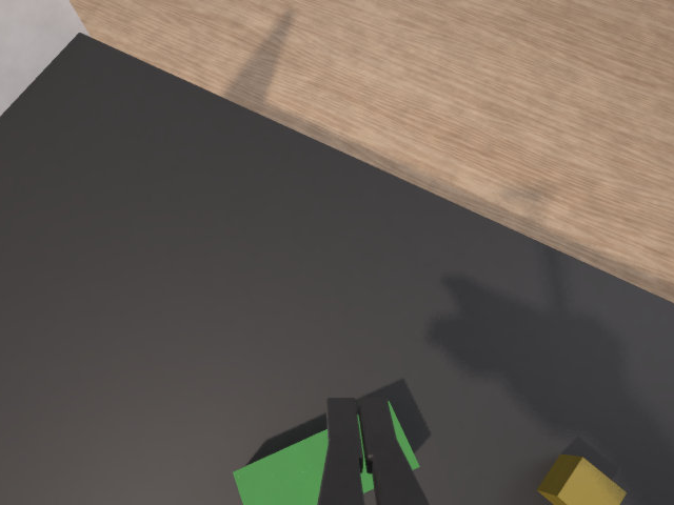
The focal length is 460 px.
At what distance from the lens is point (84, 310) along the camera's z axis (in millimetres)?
465

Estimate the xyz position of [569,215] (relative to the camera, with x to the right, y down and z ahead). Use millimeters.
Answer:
(688, -112, 1415)

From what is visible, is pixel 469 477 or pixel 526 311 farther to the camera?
pixel 526 311

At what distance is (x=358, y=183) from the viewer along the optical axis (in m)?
0.53

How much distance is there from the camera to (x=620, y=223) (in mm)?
1409

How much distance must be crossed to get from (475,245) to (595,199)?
113.6 cm

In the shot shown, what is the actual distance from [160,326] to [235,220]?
14.0 cm

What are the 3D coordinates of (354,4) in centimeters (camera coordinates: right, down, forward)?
(6.0, -92.4, 170.6)

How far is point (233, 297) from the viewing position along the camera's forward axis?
474 mm

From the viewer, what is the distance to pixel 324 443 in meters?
0.37

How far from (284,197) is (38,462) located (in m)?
0.36

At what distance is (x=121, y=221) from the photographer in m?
0.50

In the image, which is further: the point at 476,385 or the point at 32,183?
the point at 32,183

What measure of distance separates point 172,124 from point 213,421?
0.35 metres

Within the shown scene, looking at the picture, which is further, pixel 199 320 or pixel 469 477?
pixel 199 320

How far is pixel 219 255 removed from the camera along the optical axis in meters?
0.49

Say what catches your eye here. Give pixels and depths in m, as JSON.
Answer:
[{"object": "block", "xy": [300, 471], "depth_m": 0.364}, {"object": "cube", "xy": [579, 484], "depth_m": 0.386}]

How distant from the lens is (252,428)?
1.409 ft
